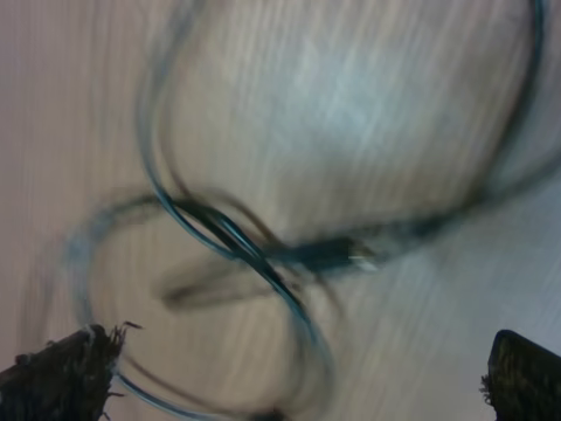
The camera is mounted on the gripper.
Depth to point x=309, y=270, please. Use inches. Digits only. 7.9
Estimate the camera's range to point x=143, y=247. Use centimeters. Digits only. 23.6
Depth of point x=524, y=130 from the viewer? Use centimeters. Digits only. 15.0
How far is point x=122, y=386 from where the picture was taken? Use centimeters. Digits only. 27.5
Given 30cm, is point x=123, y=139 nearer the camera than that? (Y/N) Y
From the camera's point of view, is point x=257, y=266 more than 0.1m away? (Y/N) Y
